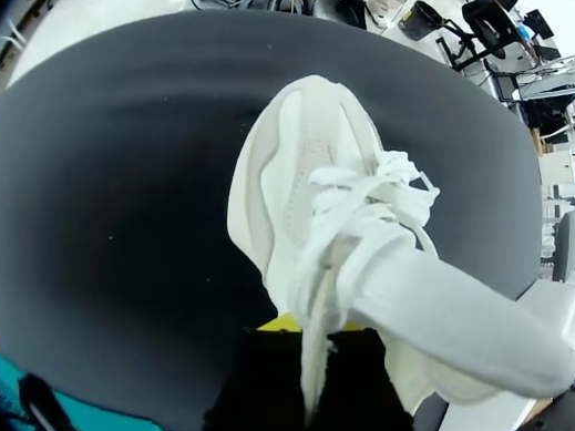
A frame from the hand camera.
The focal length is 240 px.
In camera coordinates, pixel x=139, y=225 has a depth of 15 centimetres.
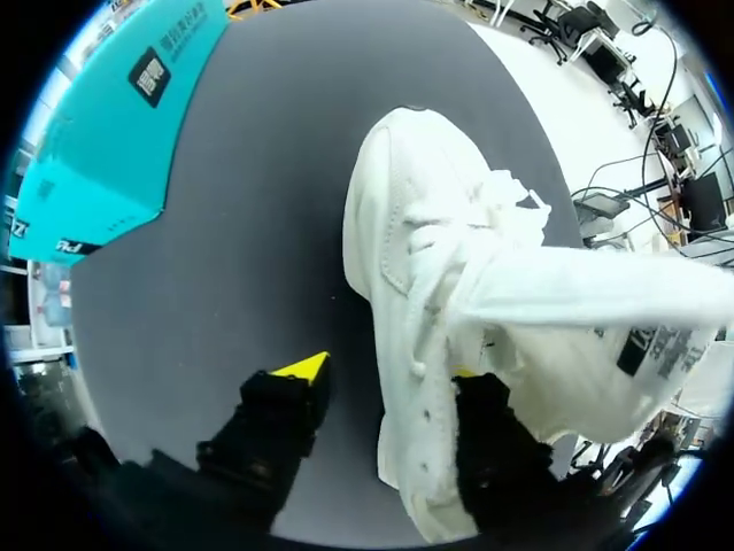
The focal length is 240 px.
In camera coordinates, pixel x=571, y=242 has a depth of 18 centimetres.
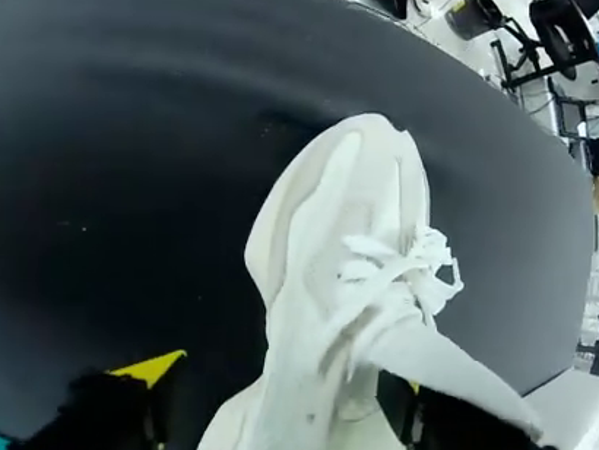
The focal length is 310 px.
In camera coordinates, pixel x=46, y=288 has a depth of 14 centimetres.
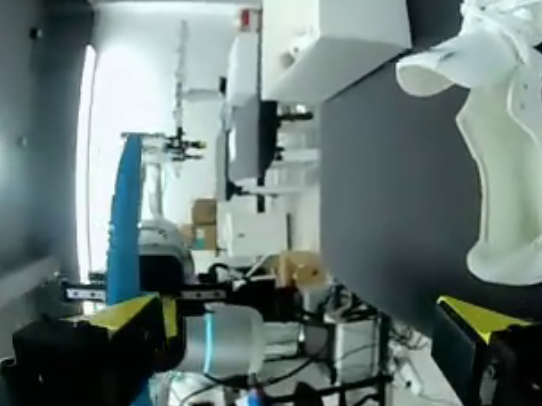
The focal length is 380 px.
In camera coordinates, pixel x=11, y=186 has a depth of 382 centimetres.
